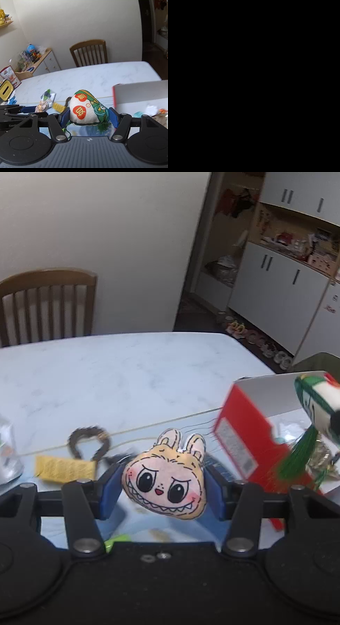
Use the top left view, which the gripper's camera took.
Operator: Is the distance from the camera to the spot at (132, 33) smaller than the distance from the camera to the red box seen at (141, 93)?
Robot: No
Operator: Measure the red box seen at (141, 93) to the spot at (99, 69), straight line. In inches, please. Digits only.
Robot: 13.3
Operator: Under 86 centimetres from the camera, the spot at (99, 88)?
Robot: Yes
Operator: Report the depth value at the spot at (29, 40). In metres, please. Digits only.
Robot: 1.184
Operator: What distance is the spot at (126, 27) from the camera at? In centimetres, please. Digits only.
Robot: 99.1
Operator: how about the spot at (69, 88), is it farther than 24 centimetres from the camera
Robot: Yes
